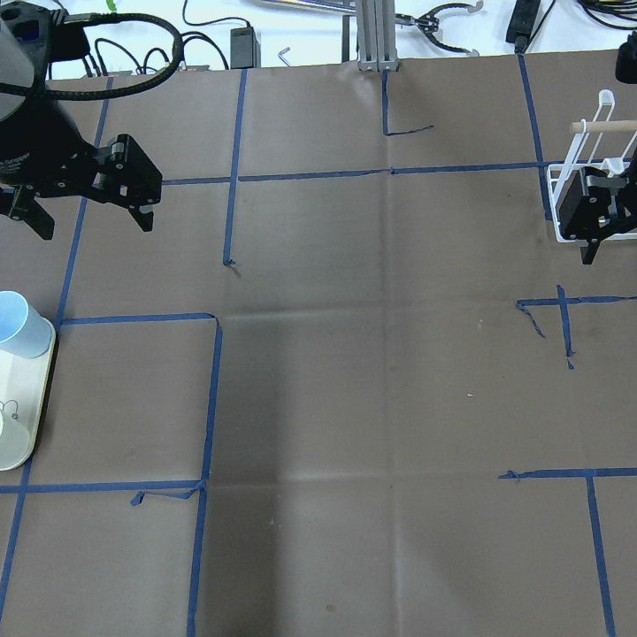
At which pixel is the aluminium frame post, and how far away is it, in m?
(376, 48), 1.027 m
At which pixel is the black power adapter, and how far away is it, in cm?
(244, 47), 121.2 cm
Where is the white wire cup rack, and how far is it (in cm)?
(602, 145), 97.5 cm
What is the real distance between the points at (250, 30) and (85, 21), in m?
0.853
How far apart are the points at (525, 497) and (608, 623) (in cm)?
16.1
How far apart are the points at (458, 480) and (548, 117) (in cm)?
60.5
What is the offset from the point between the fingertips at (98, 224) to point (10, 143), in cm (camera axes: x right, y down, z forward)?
1.0, -3.0, -15.4
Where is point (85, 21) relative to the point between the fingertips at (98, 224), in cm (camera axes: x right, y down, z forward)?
4.0, -13.2, -11.1
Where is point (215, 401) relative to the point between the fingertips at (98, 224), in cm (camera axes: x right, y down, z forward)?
3.6, 19.9, 27.6
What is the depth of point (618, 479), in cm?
77.2
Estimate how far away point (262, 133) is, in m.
1.033
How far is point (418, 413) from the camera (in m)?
0.821
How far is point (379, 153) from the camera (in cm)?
99.9
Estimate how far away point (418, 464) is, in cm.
79.4
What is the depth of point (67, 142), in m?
0.447
